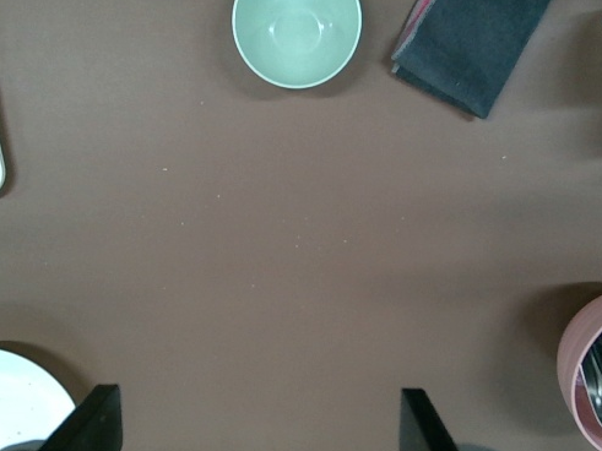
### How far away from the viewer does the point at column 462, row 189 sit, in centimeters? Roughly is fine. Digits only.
53

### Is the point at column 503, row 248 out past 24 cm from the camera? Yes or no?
yes

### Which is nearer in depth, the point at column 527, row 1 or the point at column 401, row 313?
point at column 527, row 1

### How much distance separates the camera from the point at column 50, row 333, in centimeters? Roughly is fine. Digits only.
57

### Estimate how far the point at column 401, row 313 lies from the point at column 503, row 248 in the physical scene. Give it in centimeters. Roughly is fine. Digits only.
14

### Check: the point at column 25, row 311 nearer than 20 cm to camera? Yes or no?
no

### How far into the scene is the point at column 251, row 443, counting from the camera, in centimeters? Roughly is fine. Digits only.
60

